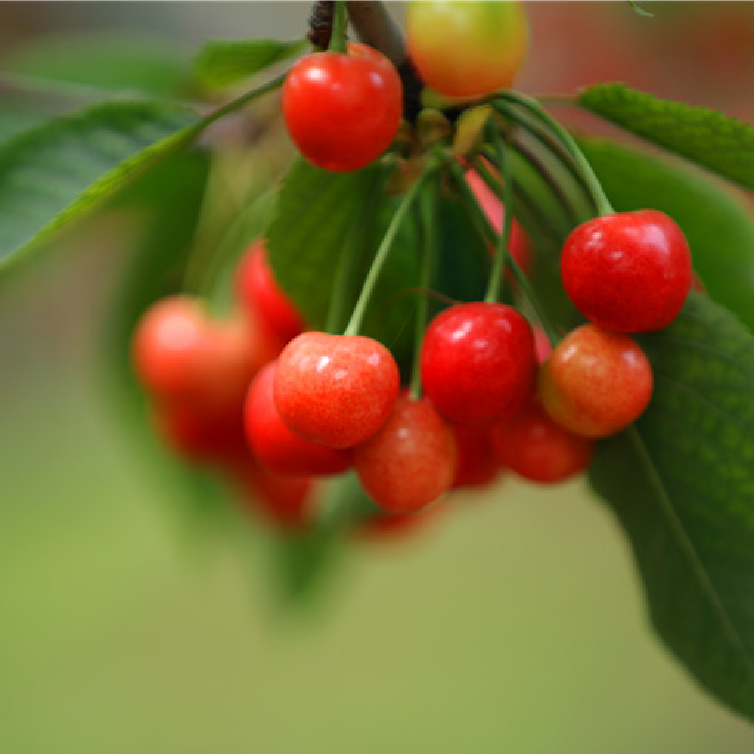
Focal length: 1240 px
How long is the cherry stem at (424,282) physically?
close to 36mm
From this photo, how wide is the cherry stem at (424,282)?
Probably around 2mm.
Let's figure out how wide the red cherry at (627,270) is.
I'd estimate 19mm.
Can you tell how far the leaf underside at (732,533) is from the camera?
Estimated at 201mm.
